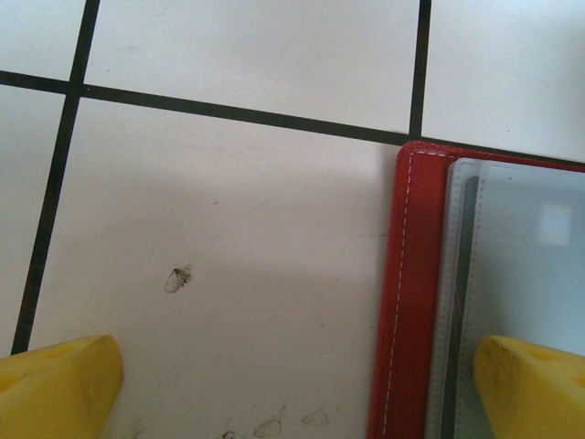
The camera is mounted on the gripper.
Which is farther from the spot the photo was taken from, point (21, 398) or point (144, 322)?
point (144, 322)
What is the depth value of point (56, 142) (centimetres)? Digits only.
9.9
i need the depth for point (509, 68)
Use centimetres. Digits only.
11.4
camera to point (507, 147) distance pls
Use centimetres. Digits only.
11.1
Is point (487, 306) out past 6 cm from the camera?
yes
If I'm looking through this camera, how far away is point (166, 400) (centimetres)? Digits only.
9.4
